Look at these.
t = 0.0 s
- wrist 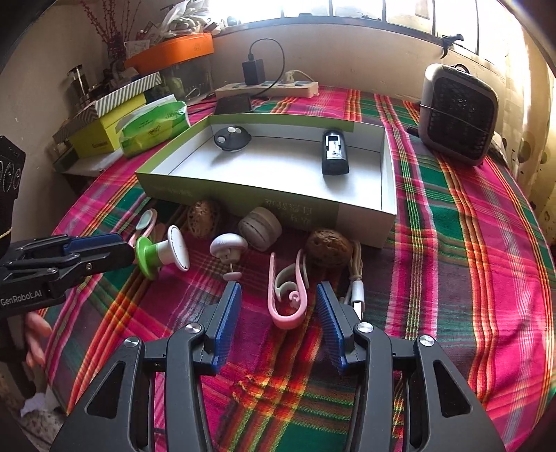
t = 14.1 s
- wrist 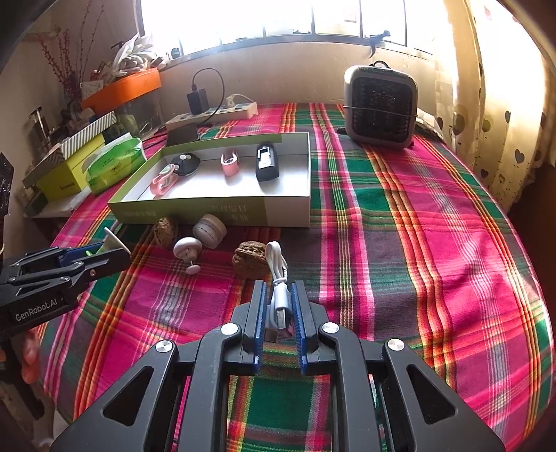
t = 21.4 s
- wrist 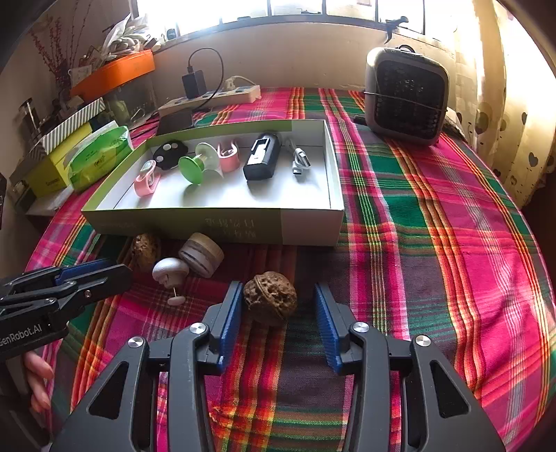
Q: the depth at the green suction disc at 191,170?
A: Around 19.2 cm
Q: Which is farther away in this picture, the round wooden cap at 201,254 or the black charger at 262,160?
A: The black charger
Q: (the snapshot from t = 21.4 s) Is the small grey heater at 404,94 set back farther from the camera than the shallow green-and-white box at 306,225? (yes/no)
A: Yes
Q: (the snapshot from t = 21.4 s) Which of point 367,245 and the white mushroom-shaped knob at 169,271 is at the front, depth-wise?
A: The white mushroom-shaped knob at 169,271
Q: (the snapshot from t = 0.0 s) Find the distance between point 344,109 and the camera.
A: Around 33.3 cm
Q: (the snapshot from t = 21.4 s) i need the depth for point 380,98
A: Around 21.2 cm
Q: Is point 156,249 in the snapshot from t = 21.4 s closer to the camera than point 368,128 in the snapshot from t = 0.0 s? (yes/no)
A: Yes
